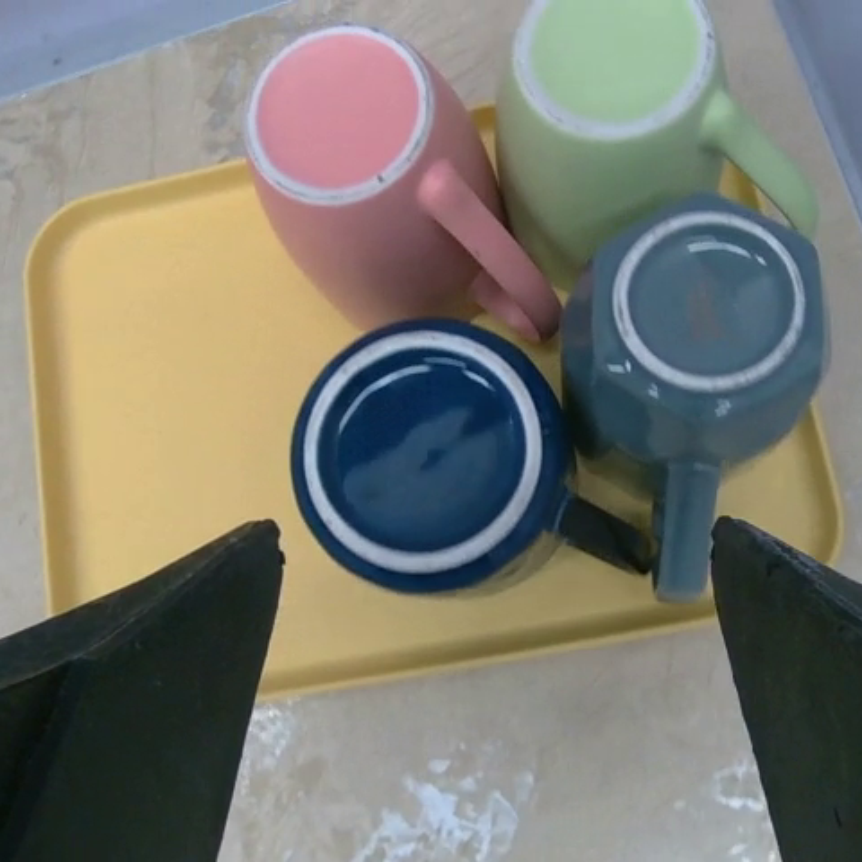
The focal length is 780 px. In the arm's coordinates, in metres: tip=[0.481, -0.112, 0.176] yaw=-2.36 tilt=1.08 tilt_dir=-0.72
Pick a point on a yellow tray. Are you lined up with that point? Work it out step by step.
Yellow tray: pixel (155, 360)
Spot straight below the gripper: (540, 615)
Error right in the image ≈ -0.162 m
Error up in the image ≈ 0.105 m
Image right, in the arm's axes = (cos(yaw), sin(yaw)) = (cos(-2.36), sin(-2.36)) = (-0.710, -0.704)
Image up, in the arm's axes = (-sin(yaw), cos(yaw)) = (0.704, -0.710)
Move = error right * image right + error up * image up = -0.162 * (-0.710, -0.704) + 0.105 * (0.704, -0.710) = (0.189, 0.039) m
Goal = tip + move = (0.481, -0.112) + (0.189, 0.039) = (0.670, -0.073) m
Length of the move = sqrt(0.189^2 + 0.039^2) = 0.193 m
Lined up (within 0.02 m)? 0.193 >= 0.02, so no
